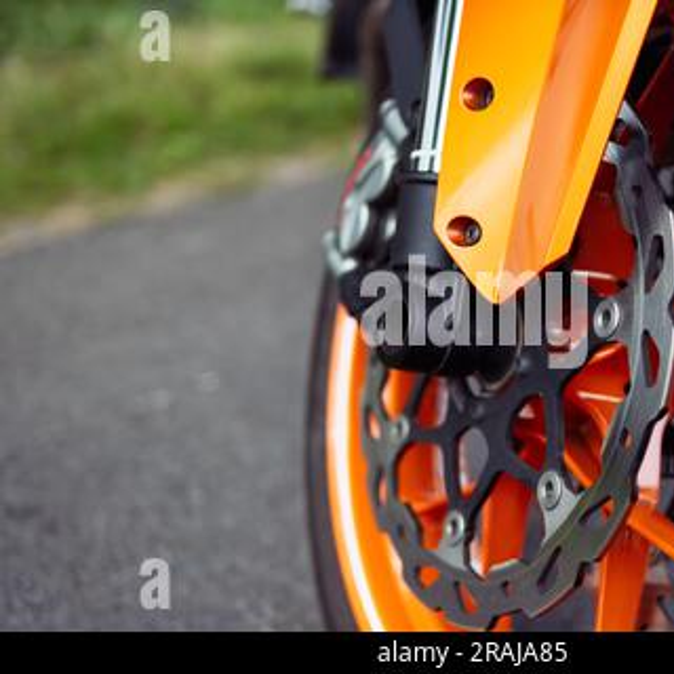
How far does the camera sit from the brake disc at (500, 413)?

Around 1.364 m.

